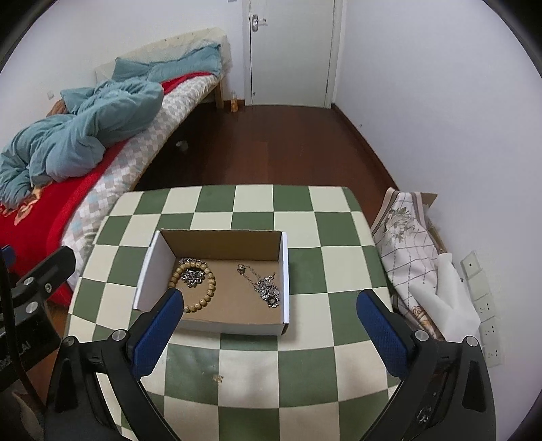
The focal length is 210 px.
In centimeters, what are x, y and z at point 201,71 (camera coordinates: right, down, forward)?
(-56.5, -130.9, 128.5)

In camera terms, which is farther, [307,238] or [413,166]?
[413,166]

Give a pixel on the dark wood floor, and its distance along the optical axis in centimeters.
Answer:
(264, 146), 138.3 centimeters

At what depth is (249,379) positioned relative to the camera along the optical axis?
21.3 cm

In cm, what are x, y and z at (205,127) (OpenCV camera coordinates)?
(-56.7, -90.8, 161.6)

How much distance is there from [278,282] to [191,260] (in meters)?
0.141

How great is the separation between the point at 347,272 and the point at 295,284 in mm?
86

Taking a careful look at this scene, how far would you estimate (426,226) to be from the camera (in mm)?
673

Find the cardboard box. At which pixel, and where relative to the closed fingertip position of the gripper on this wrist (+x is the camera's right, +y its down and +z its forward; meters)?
(216, 244), offset (-0.076, -0.016, 0.160)

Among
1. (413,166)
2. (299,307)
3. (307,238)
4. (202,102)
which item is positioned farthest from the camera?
(202,102)

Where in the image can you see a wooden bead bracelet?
(203, 292)

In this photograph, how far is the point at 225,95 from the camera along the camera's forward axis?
1835mm

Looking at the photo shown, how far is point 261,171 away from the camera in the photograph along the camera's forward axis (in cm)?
119.7

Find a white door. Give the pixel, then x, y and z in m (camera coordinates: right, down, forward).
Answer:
[291, 51], at (0.214, -1.726, 1.458)

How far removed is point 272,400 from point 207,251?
23.0cm

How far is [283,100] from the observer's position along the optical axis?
1.921m

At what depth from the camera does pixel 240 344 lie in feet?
0.796

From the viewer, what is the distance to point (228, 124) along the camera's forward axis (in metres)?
1.637

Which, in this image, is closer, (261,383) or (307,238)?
(261,383)

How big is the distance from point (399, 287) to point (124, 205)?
2.621ft

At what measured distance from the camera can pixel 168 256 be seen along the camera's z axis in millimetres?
294
